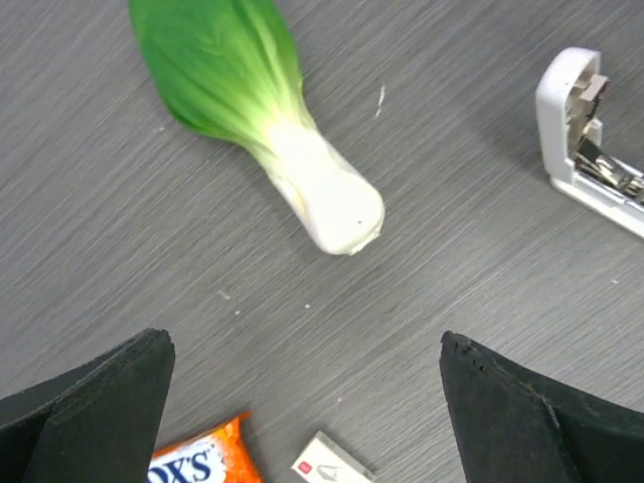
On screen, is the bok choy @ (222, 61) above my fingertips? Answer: yes
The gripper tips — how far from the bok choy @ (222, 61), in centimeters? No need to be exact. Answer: 22cm
